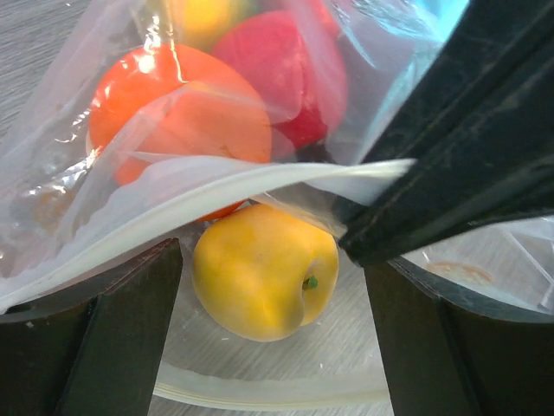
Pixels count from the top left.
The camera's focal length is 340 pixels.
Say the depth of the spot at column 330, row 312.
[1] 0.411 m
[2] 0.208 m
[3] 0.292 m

[2] 0.208 m

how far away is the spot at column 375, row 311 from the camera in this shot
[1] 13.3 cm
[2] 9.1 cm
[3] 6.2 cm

[1] 13.3 cm

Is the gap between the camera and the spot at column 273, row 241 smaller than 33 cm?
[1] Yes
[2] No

[1] Yes

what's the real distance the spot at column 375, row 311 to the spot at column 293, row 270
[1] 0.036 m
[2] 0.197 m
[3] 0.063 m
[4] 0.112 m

[1] 0.036 m

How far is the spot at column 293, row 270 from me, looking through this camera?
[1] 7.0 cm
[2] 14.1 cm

[2] 14.1 cm

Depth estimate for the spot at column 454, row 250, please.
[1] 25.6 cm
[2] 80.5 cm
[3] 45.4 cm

[1] 25.6 cm

